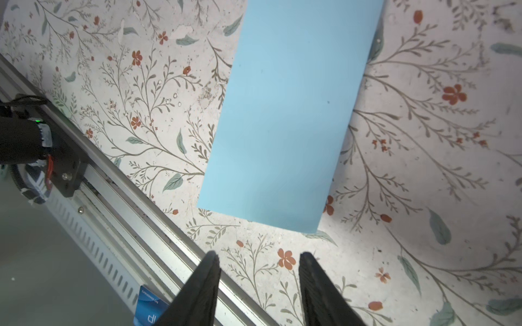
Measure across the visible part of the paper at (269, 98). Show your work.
Real span ≈ 9.6 cm
Edge pixels: (226, 88), (349, 118)
Span in the image = √((349 − 226)² + (118 − 88)²) = 127 px
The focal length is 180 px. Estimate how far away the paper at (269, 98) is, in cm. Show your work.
Depth = focal length × real span / span in the image = 180 × 9.6 / 127 = 13.6 cm
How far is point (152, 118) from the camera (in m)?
0.227
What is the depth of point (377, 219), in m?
0.152
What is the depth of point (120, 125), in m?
0.245
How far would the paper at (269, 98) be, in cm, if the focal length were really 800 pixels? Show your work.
Depth = focal length × real span / span in the image = 800 × 9.6 / 127 = 60.5 cm
